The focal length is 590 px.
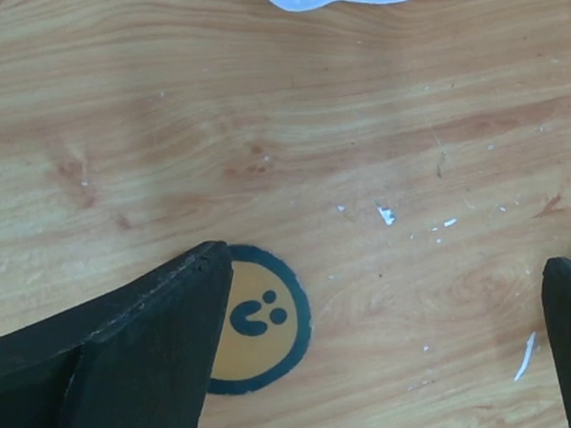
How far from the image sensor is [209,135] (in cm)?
32.7

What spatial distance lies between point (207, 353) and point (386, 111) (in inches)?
9.32

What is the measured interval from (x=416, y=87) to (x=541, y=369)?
20.5 cm

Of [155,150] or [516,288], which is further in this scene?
[516,288]

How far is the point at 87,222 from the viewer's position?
1.050ft

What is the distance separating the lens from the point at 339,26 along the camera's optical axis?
33.5 cm

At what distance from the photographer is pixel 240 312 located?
33.7 cm

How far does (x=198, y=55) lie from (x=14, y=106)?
91mm

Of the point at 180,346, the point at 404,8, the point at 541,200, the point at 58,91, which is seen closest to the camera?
the point at 180,346

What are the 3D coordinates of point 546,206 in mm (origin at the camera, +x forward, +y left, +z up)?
(368, -172, 5)

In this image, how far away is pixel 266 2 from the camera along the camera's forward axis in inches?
12.86

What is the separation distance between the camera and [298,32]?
331mm

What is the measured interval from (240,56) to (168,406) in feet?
0.797

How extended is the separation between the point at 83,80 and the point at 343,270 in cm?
17.1

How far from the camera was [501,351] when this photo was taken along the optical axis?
0.370m

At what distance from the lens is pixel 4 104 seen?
309mm

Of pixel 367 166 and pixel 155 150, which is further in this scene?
pixel 367 166

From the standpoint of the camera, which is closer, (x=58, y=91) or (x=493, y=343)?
(x=58, y=91)

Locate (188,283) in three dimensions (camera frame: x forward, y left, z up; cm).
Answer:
(12.4, 1.9, -1.4)

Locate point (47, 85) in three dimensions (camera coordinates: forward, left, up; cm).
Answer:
(31.2, 11.5, 6.4)

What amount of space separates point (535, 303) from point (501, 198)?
2.97 inches

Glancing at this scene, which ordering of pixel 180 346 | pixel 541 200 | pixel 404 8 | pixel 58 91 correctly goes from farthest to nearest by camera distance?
1. pixel 541 200
2. pixel 404 8
3. pixel 58 91
4. pixel 180 346

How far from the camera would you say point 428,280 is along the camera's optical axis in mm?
357
